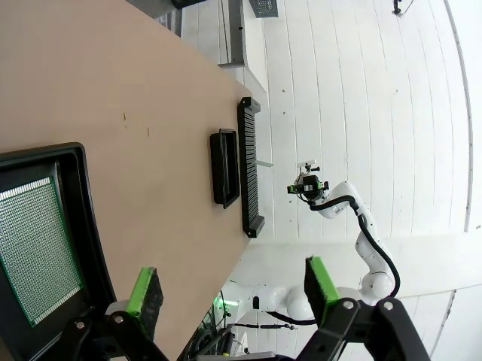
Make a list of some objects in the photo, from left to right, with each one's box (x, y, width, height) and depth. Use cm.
green perforated circuit board: [0, 177, 83, 150], 18.4 cm
black plastic tray: [0, 143, 116, 218], 21.2 cm
black plastic tray: [210, 129, 30, 79], 64.4 cm
black slotted rack: [238, 97, 26, 141], 96.4 cm

